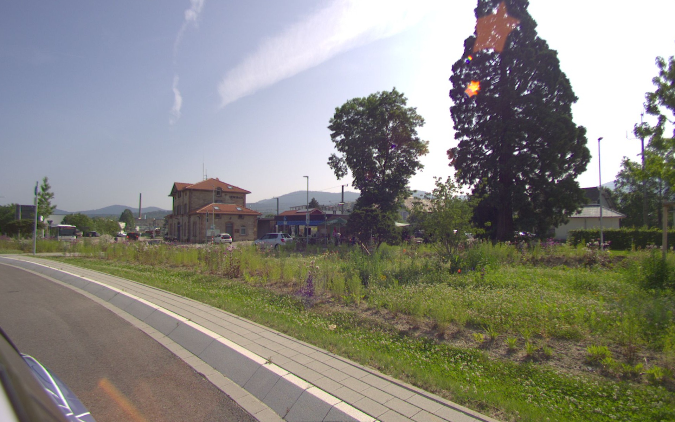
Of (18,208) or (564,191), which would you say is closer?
(564,191)

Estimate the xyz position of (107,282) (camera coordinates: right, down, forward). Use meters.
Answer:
(-5.22, 1.64, 8.16)

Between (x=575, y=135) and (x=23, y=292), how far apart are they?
3766 centimetres

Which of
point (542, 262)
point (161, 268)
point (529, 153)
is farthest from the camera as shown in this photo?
point (529, 153)

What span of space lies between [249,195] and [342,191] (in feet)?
57.5

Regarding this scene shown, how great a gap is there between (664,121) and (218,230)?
52505 mm

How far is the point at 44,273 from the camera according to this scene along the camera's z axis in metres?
10.6

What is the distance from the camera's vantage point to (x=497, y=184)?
3403 centimetres

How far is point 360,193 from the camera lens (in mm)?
34211

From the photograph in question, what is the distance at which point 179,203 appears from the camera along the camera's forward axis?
62.6m

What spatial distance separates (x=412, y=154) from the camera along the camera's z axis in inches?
1329

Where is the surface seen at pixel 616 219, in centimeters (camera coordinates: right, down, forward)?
(3696, 122, 4562)

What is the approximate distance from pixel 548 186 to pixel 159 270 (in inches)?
1332

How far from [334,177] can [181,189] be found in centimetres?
3333

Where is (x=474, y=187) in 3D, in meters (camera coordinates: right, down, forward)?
(16.10, -2.50, 39.85)

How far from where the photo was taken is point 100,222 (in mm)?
32325

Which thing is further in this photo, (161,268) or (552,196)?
(552,196)

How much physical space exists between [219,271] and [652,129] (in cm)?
1228

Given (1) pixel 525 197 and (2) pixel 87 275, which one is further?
(1) pixel 525 197

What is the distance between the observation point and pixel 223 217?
178ft

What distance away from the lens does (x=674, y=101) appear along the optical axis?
27.2 ft

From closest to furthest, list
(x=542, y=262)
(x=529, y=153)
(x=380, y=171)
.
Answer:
(x=542, y=262) → (x=529, y=153) → (x=380, y=171)

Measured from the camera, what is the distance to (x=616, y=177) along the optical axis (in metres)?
72.2
